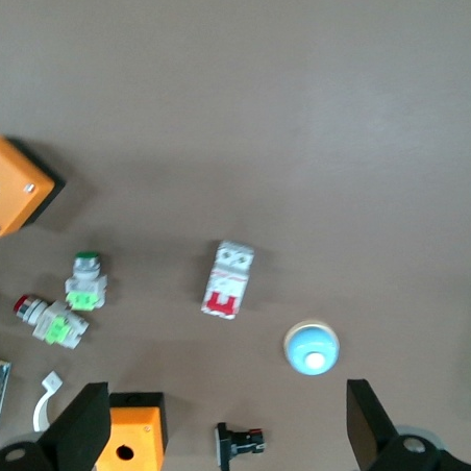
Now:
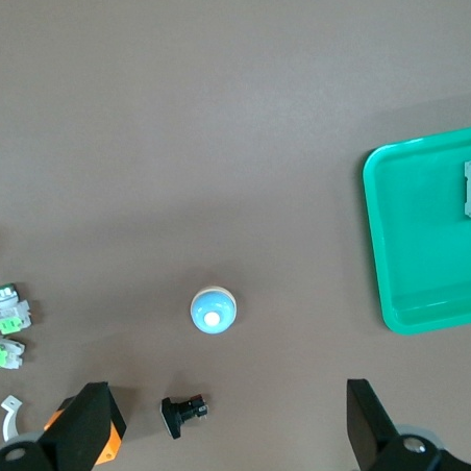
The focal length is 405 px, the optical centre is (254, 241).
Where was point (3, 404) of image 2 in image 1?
[44, 381]
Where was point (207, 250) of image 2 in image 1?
[327, 281]
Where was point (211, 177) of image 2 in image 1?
[360, 203]
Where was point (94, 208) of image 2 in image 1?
[219, 198]
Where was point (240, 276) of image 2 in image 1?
[351, 318]
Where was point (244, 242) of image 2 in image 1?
[370, 283]
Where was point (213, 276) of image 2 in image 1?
[322, 311]
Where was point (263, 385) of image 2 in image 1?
[331, 438]
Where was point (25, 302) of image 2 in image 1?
[104, 278]
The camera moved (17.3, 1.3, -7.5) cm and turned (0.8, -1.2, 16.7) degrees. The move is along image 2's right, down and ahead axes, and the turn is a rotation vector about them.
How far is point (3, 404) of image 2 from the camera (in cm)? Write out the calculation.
Match in image 1: (44, 381)
Lens distortion: small
Corrected for the turn = (44, 381) rotated by (-0.8, 1.2, -16.7) degrees = (103, 439)
Disparity in x = 103 - 3 = 100 px
Pixels from centre = 103 - 254 = -151 px
Depth = (focal length * move right - pixels from centre * move ahead) / disparity = (405 * 17.3 - (-151) * (-7.5)) / 100 = (7006.5 - 1132.5) / 100 = 5874 / 100 = 58.7 cm
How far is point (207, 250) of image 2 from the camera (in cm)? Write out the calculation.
Match in image 1: (327, 281)
Lens distortion: small
Corrected for the turn = (327, 281) rotated by (-0.8, 1.2, -16.7) degrees = (345, 263)
Disparity in x = 345 - 207 = 138 px
Pixels from centre = 345 - 254 = 91 px
Depth = (focal length * move right - pixels from centre * move ahead) / disparity = (405 * 17.3 - 91 * (-7.5)) / 138 = (7006.5 - (-682.5)) / 138 = 7689 / 138 = 55.7 cm
